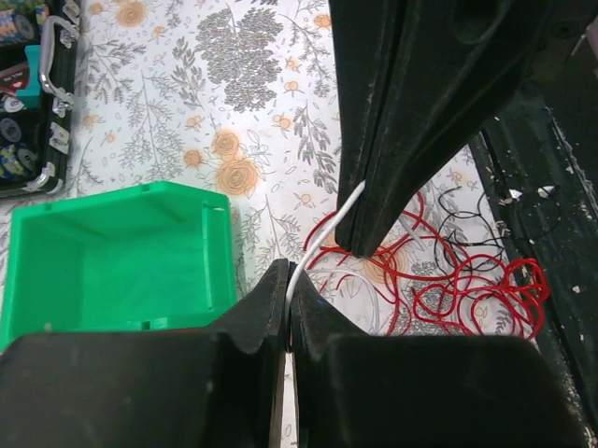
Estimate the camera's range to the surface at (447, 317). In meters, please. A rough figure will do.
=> The depth is 0.32 m.
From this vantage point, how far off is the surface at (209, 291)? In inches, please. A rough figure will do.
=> Somewhere near 12 in.
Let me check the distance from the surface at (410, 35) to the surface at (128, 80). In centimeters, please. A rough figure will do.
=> Looks like 44 cm.
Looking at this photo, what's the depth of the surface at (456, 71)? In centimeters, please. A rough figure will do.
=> Roughly 8 cm from the viewpoint.
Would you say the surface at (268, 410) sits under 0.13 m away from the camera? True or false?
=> true
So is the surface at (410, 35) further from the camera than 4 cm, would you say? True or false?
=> true
